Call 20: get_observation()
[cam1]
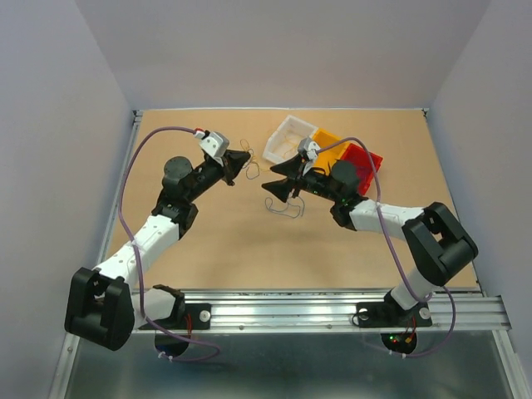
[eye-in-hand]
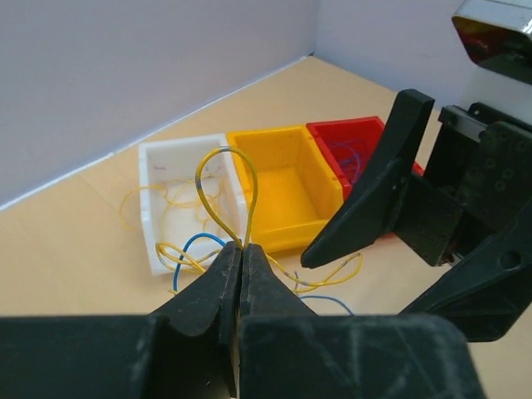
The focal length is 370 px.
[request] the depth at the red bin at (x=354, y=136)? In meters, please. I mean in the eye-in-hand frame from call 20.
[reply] 0.572 m
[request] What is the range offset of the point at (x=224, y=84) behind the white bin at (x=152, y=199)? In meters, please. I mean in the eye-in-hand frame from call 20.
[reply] 0.278 m
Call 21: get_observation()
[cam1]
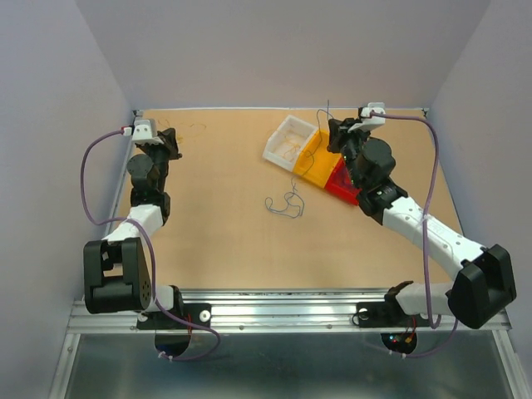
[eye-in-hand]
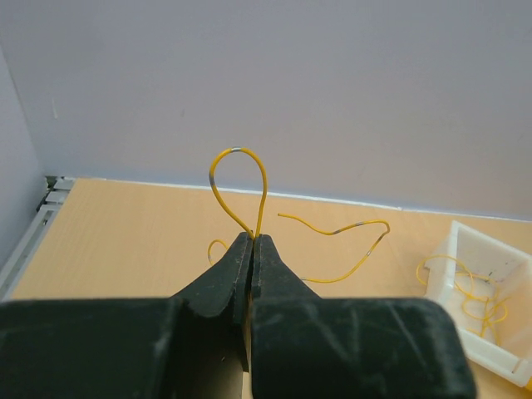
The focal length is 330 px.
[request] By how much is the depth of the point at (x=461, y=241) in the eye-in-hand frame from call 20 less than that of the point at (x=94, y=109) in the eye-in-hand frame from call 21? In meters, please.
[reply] 0.228 m
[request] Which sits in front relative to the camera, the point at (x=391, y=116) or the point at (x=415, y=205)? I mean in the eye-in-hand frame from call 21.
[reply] the point at (x=391, y=116)
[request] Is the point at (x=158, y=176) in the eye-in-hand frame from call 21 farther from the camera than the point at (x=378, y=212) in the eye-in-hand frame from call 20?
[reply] yes
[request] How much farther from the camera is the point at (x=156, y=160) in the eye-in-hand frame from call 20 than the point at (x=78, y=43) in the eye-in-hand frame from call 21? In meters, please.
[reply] 0.114 m
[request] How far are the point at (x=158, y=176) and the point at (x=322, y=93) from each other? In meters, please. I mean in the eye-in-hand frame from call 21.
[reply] 0.292 m
